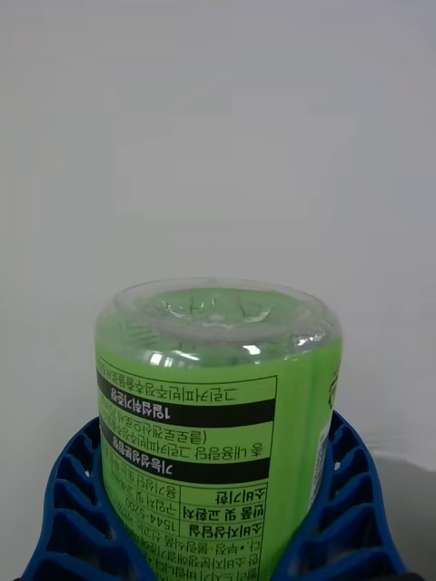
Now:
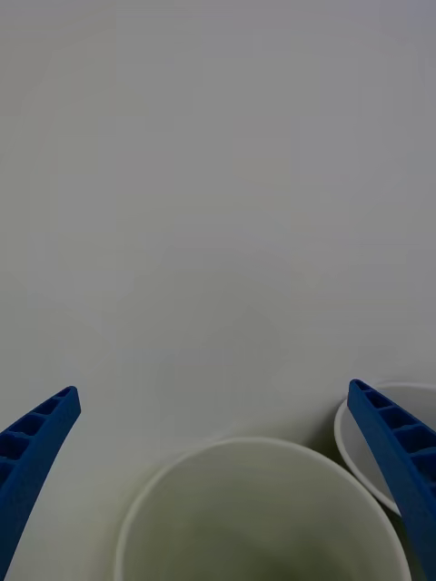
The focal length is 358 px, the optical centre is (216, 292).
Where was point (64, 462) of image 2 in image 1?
out of view
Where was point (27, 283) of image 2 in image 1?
out of view
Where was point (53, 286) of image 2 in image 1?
out of view
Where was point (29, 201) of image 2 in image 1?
out of view
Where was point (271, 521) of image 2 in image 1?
out of view
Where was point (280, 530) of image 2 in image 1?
out of view
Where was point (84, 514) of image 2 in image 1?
out of view
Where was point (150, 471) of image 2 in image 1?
out of view
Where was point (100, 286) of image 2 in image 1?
out of view
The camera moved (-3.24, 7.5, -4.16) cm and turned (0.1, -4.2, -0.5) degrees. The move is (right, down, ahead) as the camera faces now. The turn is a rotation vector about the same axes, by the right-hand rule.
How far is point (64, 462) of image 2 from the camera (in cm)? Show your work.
Match in image 1: out of view, so can't triangulate
Estimated depth ~ 29.9 cm
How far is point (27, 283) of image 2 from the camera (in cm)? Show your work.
Match in image 1: out of view, so can't triangulate
Estimated depth ~ 24.9 cm
